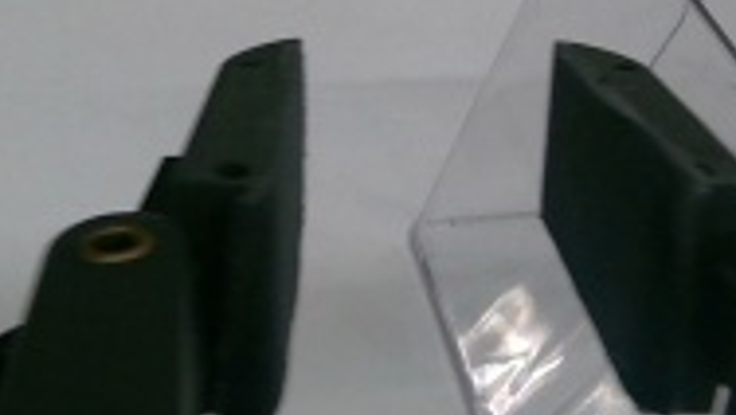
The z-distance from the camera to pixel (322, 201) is 21 cm.
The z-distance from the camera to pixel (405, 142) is 23 cm.
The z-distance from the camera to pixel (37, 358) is 6 cm.
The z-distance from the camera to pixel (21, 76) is 21 cm.
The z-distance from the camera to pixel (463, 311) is 19 cm.
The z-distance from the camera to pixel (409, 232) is 21 cm.
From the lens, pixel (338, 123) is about 23 cm away.
